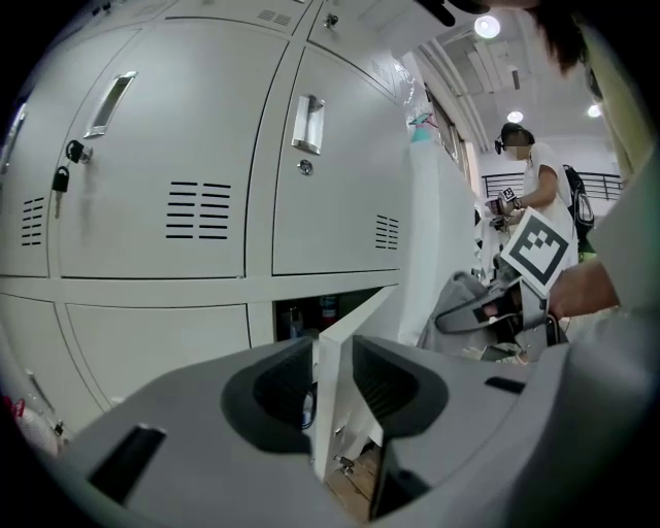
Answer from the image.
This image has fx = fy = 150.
Question: Who's closer to the camera, the spot at (383, 169) or the spot at (249, 207)?
Answer: The spot at (249, 207).

Question: How much is the distance from the spot at (339, 197) to the spot at (381, 167)? No need to be exact.
Answer: 127 millimetres.

Question: What's the camera depth reading for the spot at (226, 295)? No need to be exact.
Answer: 151 millimetres.

Question: Estimate the distance between the camera and the spot at (356, 221). No need to be exact.
Answer: 239 millimetres.

Question: Camera-to-spot at (339, 197) range? No need to be exact.
Answer: 217 millimetres.

Question: What is the distance between the spot at (338, 255) and the spot at (383, 169), measured point to point? No need to be exact.
Answer: 194 millimetres.

Question: Let me check the distance from the spot at (226, 295) to the spot at (356, 221). No need to be exact.
Answer: 206 millimetres.

Question: Give the depth of the spot at (381, 167) relative to the camera. No need to be exact.
Answer: 260 millimetres.

